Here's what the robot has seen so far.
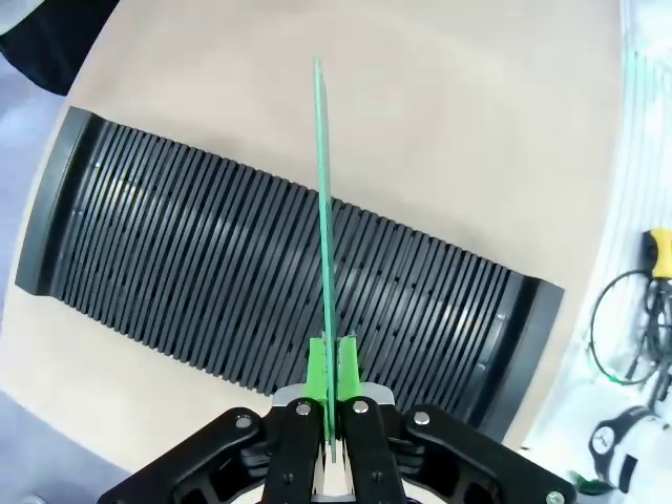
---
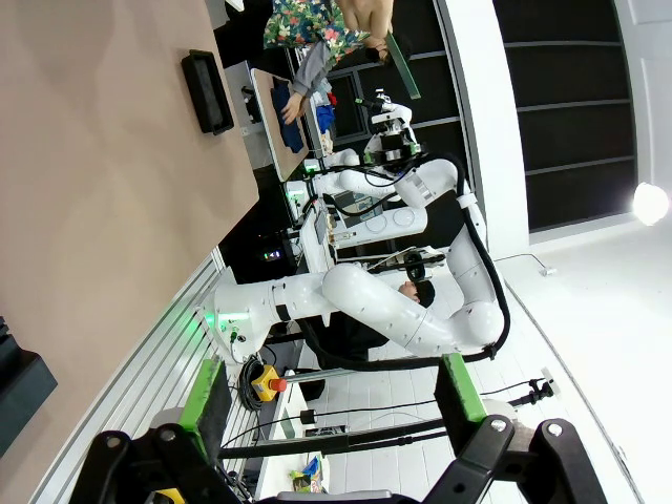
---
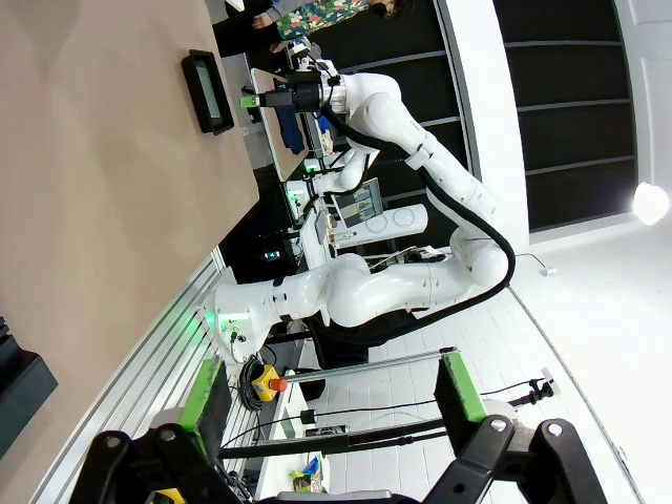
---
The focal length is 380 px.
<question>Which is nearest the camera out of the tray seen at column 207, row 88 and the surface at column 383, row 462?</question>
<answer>The tray seen at column 207, row 88.</answer>
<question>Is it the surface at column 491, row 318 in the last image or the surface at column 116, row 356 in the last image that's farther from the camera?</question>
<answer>The surface at column 491, row 318 in the last image.</answer>
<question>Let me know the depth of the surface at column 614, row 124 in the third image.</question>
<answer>436.1 centimeters.</answer>
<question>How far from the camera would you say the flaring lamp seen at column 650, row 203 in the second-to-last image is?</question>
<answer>219.6 centimeters.</answer>
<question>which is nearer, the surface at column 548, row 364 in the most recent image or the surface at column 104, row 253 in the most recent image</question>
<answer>The surface at column 104, row 253 in the most recent image.</answer>
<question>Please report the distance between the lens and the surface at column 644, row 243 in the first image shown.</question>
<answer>50.3 centimeters.</answer>
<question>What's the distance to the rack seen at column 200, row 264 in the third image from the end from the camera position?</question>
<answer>30.5 centimeters.</answer>
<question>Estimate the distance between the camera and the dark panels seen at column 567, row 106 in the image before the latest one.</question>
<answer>429.9 centimeters.</answer>
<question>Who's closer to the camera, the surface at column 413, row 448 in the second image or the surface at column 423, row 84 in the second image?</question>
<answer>The surface at column 413, row 448 in the second image.</answer>
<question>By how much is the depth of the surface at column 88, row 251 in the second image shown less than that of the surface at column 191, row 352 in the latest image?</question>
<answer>41.6 centimeters.</answer>
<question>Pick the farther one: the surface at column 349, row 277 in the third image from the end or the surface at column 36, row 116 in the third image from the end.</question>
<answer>The surface at column 36, row 116 in the third image from the end.</answer>
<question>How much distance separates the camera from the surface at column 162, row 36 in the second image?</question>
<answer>56.5 centimeters.</answer>
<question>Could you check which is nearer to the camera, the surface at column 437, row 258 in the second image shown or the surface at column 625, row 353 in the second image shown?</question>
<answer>The surface at column 437, row 258 in the second image shown.</answer>
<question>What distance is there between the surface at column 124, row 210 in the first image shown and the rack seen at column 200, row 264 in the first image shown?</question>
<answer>8.7 centimeters.</answer>
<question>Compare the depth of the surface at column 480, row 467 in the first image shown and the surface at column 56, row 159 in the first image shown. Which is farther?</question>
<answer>The surface at column 56, row 159 in the first image shown.</answer>
